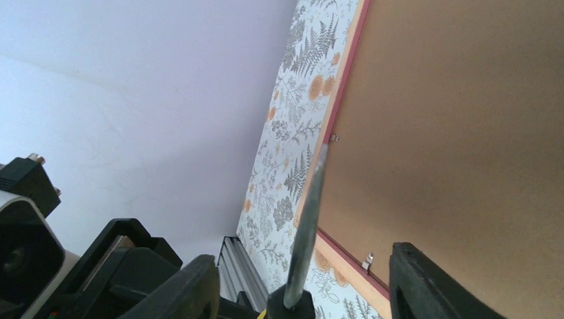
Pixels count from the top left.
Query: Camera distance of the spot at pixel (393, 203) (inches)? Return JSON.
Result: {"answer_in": 9.9}
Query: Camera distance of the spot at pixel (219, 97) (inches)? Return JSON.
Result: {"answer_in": 25.8}
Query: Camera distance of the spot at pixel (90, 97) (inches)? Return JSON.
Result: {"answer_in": 22.5}
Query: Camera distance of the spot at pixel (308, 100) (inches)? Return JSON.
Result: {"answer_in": 18.8}
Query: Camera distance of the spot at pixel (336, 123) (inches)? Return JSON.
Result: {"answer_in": 14.5}
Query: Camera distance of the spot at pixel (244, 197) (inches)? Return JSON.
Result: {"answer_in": 28.5}
